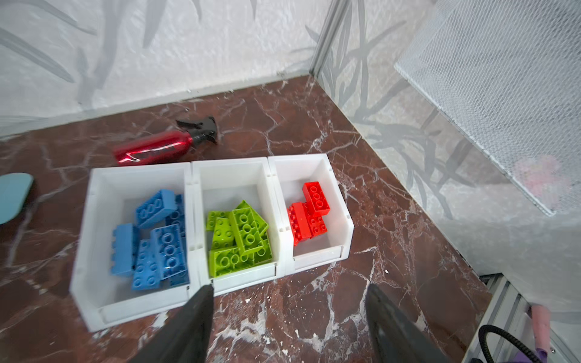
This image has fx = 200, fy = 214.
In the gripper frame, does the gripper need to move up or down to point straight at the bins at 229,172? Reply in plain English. To aim directly at the bins at 229,172, the end effector must shift, in its own frame, down.
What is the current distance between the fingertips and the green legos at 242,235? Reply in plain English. The separation between the fingertips and the green legos at 242,235 measures 8.9 inches.
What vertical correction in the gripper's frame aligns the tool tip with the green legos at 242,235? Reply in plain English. The gripper's vertical error to the green legos at 242,235, expressed in its own frame, is 4.7 inches down.
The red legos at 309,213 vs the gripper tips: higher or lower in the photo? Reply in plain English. In the photo, the red legos at 309,213 appears higher than the gripper tips.
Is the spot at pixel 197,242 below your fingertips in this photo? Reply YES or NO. NO.
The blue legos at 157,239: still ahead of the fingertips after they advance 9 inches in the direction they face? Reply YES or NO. NO
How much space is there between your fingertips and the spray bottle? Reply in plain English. The spray bottle is located 14.0 inches from the end effector's fingertips.
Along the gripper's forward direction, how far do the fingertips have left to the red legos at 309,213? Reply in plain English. Along the gripper's pointing direction, the red legos at 309,213 lies ahead of the fingertips by 10.2 inches.
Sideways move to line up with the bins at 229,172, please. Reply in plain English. Measured sideways from the fingers, the position of the bins is 3.9 inches left.
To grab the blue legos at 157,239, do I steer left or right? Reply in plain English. The lateral correction needed for the blue legos at 157,239 is to the left.
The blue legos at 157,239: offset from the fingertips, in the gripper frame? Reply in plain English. The hand-frame displacement from the fingertips to the blue legos at 157,239 is 7.0 inches left, 4.1 inches down and 6.2 inches forward.
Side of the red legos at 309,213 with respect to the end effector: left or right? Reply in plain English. The red legos at 309,213 lies to the gripper's right.
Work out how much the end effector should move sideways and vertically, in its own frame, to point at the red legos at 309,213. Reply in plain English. The sideways and vertical offset from the gripper's axis to the red legos at 309,213 is 1.7 inches right and 5.5 inches down.
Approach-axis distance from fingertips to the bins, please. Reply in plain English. The forward distance from the fingertips along the gripper's axis to the bins is 10.2 inches.
